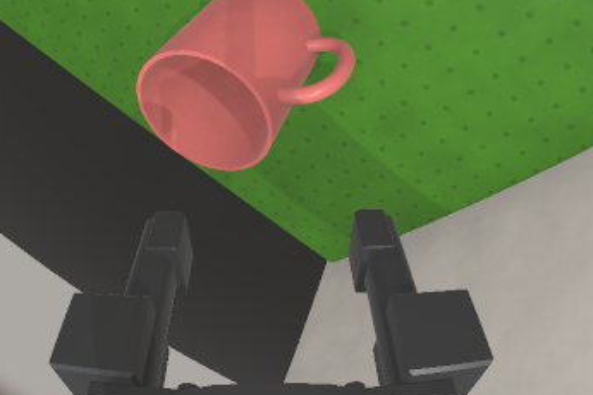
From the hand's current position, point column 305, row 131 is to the right.
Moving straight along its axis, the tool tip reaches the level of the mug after 12.2 centimetres.
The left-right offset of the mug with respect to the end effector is 0.7 centimetres left.
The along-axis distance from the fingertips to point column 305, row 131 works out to 22.3 centimetres.
